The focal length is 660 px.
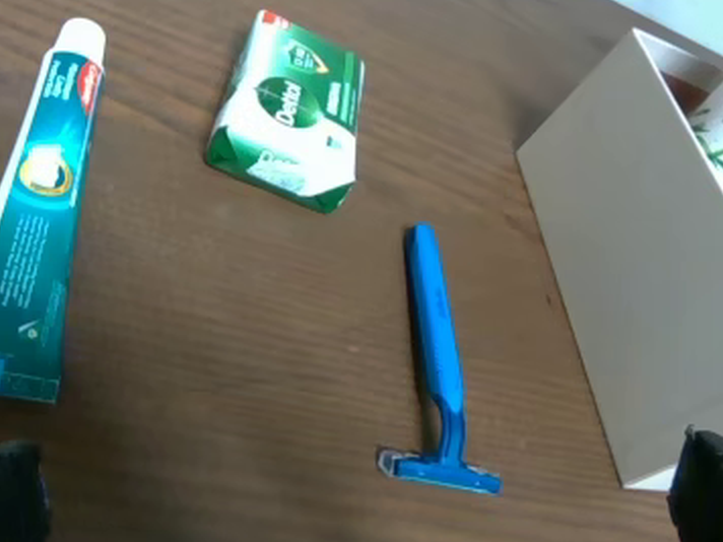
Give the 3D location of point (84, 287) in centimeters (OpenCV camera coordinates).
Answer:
(-8.9, 0.5, 20.9)

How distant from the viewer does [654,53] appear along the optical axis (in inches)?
12.45

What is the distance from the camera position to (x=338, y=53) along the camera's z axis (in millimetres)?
302

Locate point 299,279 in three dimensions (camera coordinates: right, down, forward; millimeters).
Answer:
(-24, 3, 252)

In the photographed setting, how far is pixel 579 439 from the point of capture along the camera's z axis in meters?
0.276

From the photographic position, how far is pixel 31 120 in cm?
21.2

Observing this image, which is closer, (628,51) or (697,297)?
(697,297)

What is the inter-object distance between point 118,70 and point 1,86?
0.048 m

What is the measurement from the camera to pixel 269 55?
0.274m

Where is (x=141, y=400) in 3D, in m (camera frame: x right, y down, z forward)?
(-0.066, 0.039, 0.198)

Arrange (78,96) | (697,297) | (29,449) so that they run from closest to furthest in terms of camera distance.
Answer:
1. (29,449)
2. (78,96)
3. (697,297)

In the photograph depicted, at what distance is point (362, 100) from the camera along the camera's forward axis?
0.337m

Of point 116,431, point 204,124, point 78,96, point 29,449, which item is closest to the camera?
point 29,449

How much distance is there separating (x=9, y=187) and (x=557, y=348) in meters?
0.230

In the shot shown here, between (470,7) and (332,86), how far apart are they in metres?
0.229

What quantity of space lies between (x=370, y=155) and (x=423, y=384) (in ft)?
0.386

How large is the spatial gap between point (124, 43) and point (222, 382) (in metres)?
0.160

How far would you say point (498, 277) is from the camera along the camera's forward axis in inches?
12.18

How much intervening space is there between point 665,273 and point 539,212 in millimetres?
92

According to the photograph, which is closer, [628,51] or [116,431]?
[116,431]

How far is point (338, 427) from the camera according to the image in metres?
0.225

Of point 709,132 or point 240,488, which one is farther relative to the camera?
point 709,132

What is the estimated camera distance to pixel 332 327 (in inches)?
9.72
